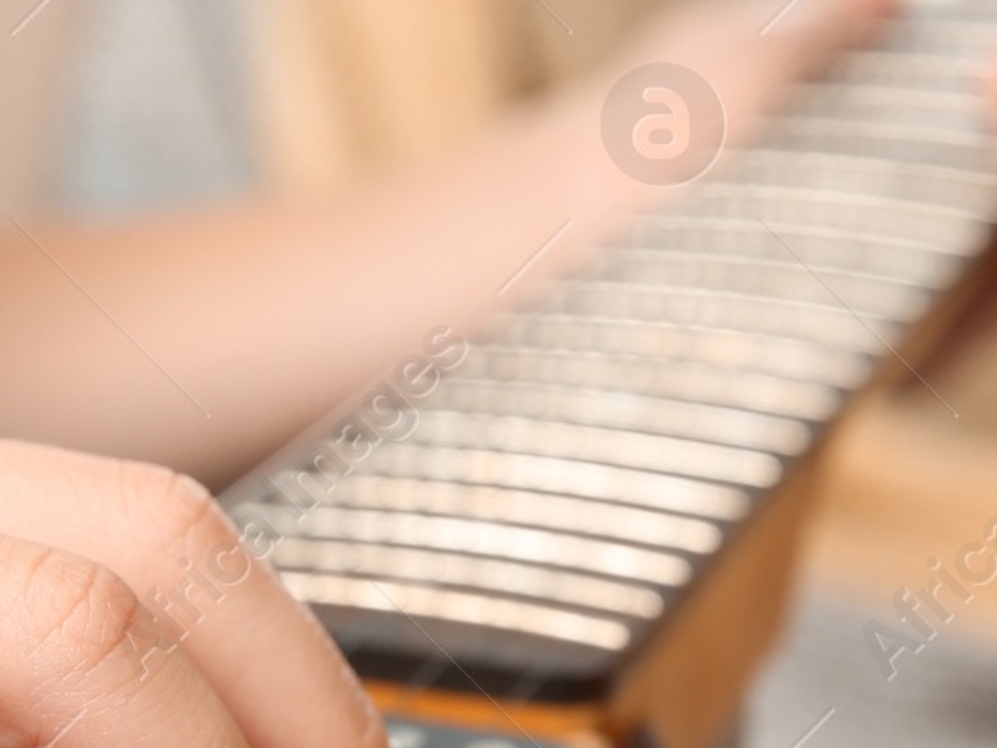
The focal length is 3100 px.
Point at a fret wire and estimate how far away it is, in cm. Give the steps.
Pixel: (485, 541)
Edge pixels: (288, 524), (693, 569)
Span in pixels = sqrt((693 - 288)^2 + (569 - 524)^2) = 407 px
Actual span: about 5.6 cm
Distance = focal length * actual span / span in pixels = 3100 * 5.6 / 407 = 42.7 cm
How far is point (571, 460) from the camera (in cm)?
45.1
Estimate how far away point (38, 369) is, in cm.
53.0
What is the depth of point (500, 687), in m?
0.399
